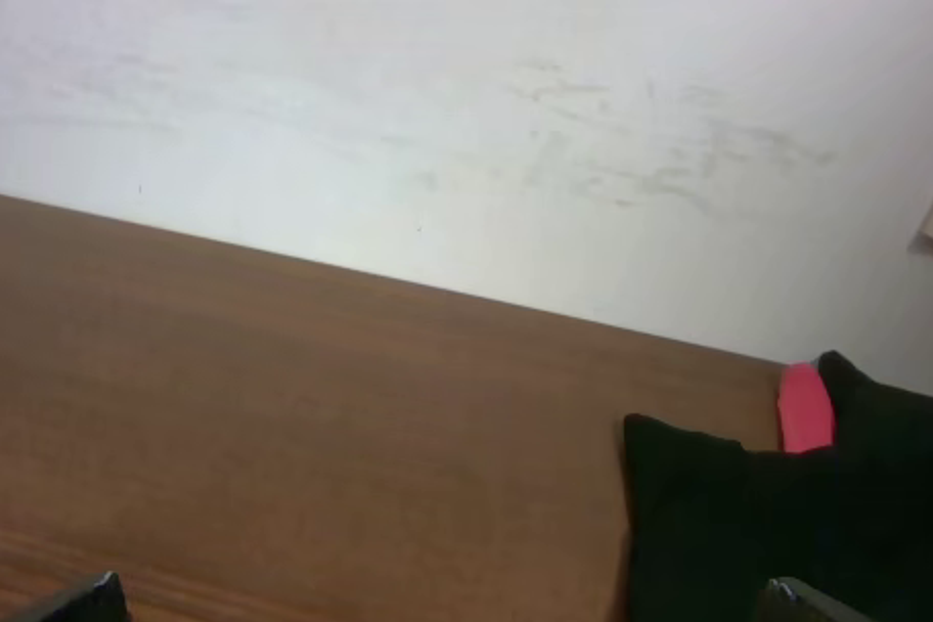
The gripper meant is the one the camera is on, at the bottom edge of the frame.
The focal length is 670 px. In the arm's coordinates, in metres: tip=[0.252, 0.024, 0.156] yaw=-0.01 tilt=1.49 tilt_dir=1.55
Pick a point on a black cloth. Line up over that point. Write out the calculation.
Black cloth: pixel (929, 518)
Spot straight below the gripper: below the image
Error right in the image ~ 0.332 m
Error up in the image ~ 0.244 m
Image right, in the arm's axes = (cos(yaw), sin(yaw)) = (cos(-0.01), sin(-0.01)) = (1.000, -0.010)
Image up, in the arm's axes = (-sin(yaw), cos(yaw)) = (0.010, 1.000)
Move = error right * image right + error up * image up = 0.332 * (1.000, -0.010) + 0.244 * (0.010, 1.000) = (0.334, 0.241) m
New position = tip + move = (0.252, 0.024) + (0.334, 0.241) = (0.586, 0.265) m
Length of the move = sqrt(0.334**2 + 0.241**2) = 0.412 m
Lined up before moving (within 0.02 m)? 0.412 >= 0.02, so no
